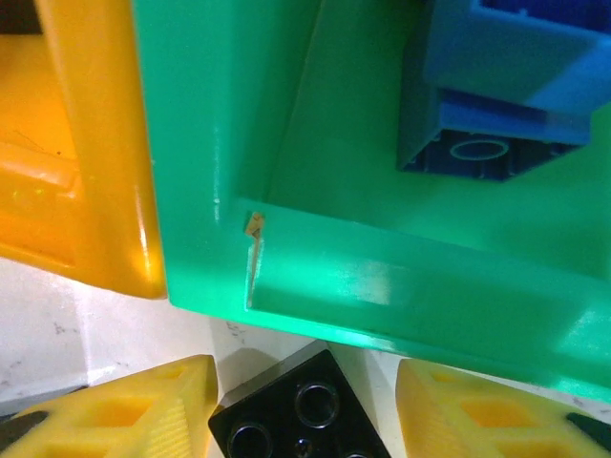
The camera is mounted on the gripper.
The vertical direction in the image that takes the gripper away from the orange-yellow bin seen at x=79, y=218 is down.
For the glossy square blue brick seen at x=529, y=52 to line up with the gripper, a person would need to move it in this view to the left.
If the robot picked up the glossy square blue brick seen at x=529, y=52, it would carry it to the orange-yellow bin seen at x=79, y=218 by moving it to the left in the frame.
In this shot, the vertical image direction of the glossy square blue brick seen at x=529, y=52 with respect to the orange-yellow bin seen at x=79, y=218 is up.
